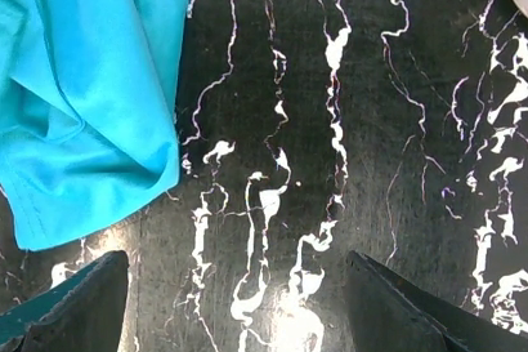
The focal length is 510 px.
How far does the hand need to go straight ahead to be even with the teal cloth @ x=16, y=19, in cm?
Around 17.3 centimeters to go.
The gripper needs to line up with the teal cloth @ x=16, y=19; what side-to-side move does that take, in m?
Close to 0.121 meters left.
